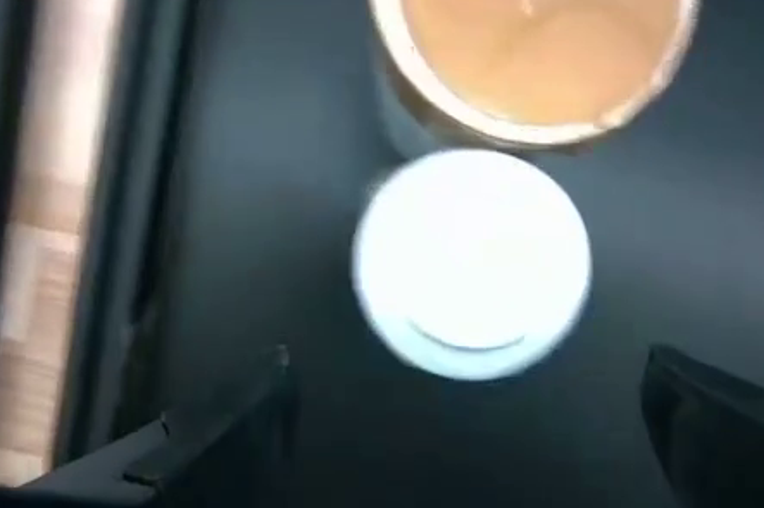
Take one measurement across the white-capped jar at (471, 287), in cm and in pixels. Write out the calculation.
Real span ≈ 4.6 cm
Opposite edges: (471, 150), (471, 379)
Apparent span = 379 - 150 = 229 px
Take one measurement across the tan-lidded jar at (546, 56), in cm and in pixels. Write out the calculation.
Real span ≈ 5.5 cm
Opposite edges: (388, 56), (682, 56)
Apparent span = 682 - 388 = 294 px
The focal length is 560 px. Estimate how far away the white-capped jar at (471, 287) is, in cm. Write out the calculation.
Depth = focal length · real span / apparent span = 560 · 4.6 / 229 = 11.2 cm
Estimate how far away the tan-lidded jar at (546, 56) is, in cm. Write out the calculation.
Depth = focal length · real span / apparent span = 560 · 5.5 / 294 = 10.5 cm
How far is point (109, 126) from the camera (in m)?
0.192
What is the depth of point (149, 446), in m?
0.066
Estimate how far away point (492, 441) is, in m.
0.237
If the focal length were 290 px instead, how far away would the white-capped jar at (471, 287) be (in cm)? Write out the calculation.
Depth = focal length · real span / apparent span = 290 · 4.6 / 229 = 5.8 cm
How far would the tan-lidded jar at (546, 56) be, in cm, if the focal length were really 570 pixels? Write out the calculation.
Depth = focal length · real span / apparent span = 570 · 5.5 / 294 = 10.7 cm
